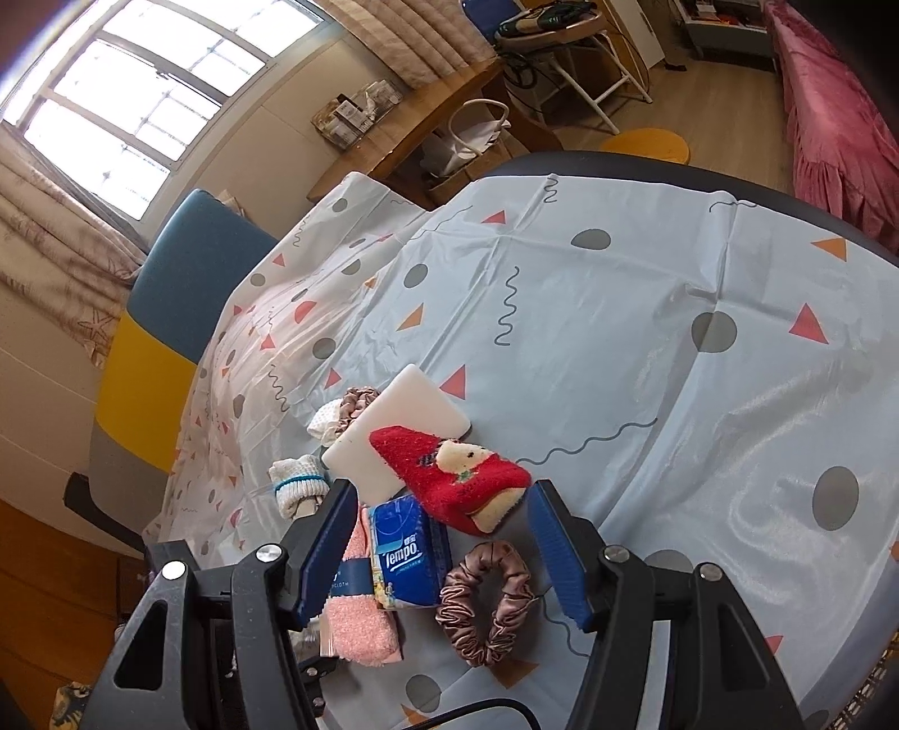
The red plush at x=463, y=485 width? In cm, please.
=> 4.4 cm
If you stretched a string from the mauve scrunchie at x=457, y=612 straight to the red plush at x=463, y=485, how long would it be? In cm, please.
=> 7.2 cm
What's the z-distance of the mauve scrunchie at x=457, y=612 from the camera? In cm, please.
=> 15.8 cm
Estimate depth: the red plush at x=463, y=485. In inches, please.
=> 6.9 in
